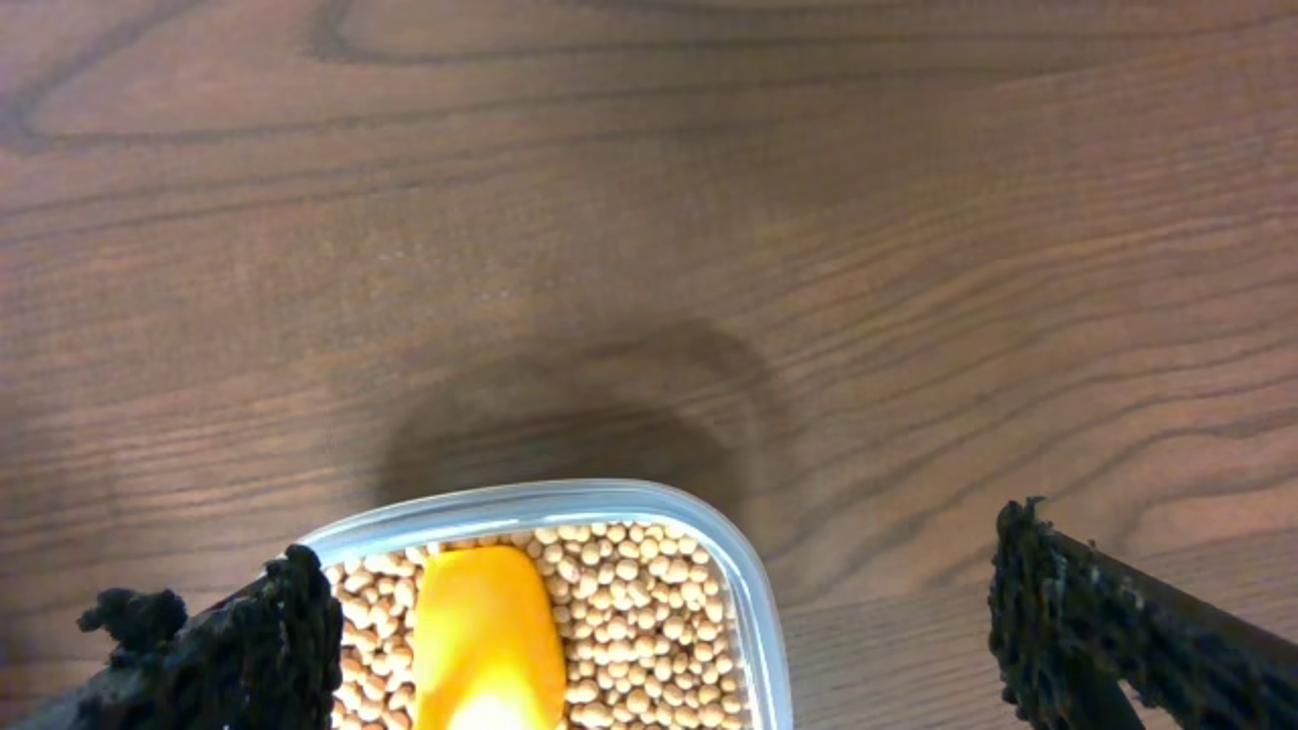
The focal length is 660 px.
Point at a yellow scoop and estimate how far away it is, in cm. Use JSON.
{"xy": [489, 655], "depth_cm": 17.8}
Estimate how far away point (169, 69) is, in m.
0.261
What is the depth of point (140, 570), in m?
0.260
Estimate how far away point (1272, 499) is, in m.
0.252
